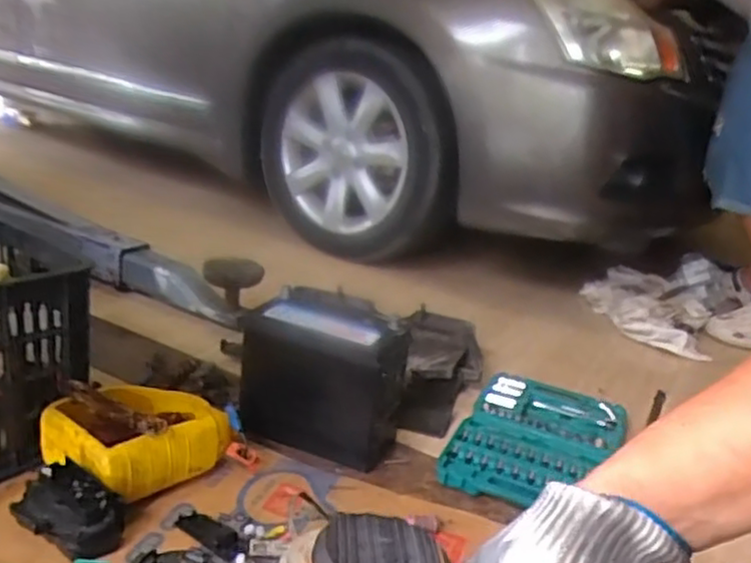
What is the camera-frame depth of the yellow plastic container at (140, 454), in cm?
92.8
